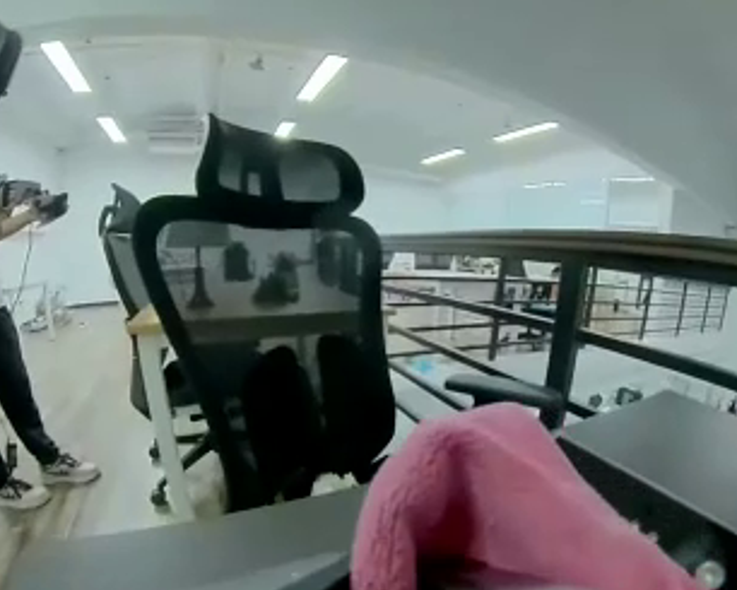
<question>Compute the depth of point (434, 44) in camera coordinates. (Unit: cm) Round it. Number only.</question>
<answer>216</answer>
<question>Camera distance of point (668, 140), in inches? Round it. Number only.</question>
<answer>124</answer>
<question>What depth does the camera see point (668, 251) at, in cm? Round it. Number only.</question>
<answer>55</answer>
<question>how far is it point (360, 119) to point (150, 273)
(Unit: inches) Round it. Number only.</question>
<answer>236</answer>
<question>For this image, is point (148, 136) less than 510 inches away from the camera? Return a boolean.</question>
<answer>True</answer>
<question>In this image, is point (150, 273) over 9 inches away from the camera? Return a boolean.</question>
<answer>True</answer>
